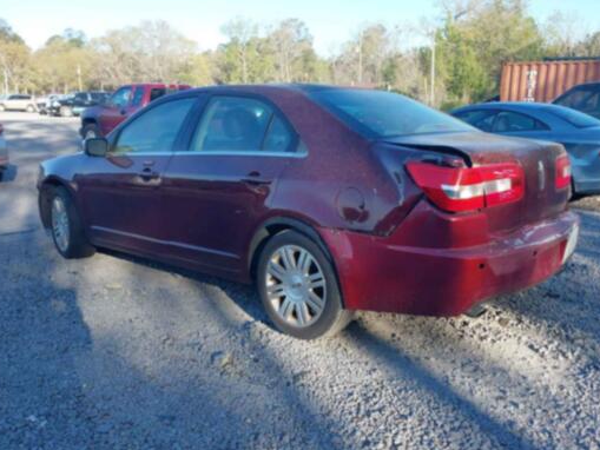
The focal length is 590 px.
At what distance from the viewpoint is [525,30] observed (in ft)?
134

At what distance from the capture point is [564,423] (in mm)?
2782

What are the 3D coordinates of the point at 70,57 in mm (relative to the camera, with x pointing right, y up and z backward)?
(-28444, 20774, -75289)

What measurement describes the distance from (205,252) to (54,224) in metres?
2.41

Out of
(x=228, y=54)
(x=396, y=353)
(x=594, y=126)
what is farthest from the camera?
(x=228, y=54)

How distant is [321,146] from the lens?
3.54 metres

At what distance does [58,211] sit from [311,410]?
385 cm

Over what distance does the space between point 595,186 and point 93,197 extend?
19.6 ft

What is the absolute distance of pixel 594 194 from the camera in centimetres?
784

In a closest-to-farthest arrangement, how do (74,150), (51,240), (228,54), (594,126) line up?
(51,240) → (594,126) → (74,150) → (228,54)

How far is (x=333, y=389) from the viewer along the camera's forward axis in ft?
10.5

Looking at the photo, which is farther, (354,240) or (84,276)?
(84,276)

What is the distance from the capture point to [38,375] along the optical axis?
3.42 m

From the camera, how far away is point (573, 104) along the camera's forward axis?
11.6 m

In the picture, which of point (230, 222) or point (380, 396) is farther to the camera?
point (230, 222)

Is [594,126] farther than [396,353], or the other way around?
[594,126]

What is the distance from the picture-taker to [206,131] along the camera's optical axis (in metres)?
4.37

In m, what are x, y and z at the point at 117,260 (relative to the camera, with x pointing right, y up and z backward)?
(-1.76, -0.35, -5.76)

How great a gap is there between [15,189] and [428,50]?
35967 millimetres

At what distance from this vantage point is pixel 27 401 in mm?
3128

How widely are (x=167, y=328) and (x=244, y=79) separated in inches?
2481

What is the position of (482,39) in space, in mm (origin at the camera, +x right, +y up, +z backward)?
(12592, 12778, -40886)

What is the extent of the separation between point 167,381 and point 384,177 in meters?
1.66
